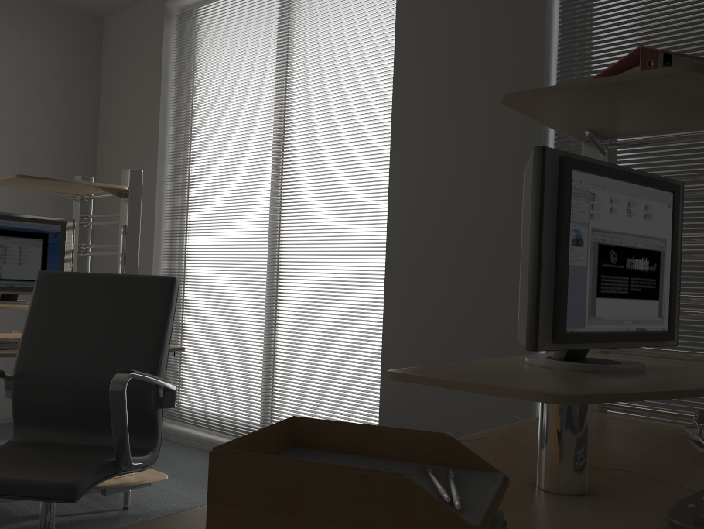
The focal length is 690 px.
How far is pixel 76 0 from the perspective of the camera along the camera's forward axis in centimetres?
495

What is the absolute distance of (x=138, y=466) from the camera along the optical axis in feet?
6.34

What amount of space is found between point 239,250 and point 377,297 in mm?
1263

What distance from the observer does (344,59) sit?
3.74m

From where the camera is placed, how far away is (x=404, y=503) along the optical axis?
69 centimetres

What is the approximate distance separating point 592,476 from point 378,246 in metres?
2.41

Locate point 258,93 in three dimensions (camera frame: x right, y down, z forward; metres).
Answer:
(-0.57, -1.04, 4.20)

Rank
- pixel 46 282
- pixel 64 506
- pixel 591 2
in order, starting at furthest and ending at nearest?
pixel 64 506 → pixel 591 2 → pixel 46 282

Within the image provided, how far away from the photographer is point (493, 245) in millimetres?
2999

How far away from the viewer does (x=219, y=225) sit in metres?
4.34

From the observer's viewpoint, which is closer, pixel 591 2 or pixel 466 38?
pixel 591 2

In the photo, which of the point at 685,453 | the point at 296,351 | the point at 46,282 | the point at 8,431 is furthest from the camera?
the point at 8,431

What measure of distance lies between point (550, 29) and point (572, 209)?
1.92m

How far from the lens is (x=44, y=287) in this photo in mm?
2300

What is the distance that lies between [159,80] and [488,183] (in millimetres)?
2722

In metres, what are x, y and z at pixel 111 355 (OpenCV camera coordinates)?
(-0.77, 0.29, 2.19)

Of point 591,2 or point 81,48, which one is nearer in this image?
point 591,2

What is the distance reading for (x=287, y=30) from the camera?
407 cm

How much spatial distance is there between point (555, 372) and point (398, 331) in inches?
79.9

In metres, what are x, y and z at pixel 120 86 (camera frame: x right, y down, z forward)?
(-1.70, -1.30, 5.07)

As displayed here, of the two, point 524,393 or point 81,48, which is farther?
point 81,48

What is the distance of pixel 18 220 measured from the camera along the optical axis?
3.19 m

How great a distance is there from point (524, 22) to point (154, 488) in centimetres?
278
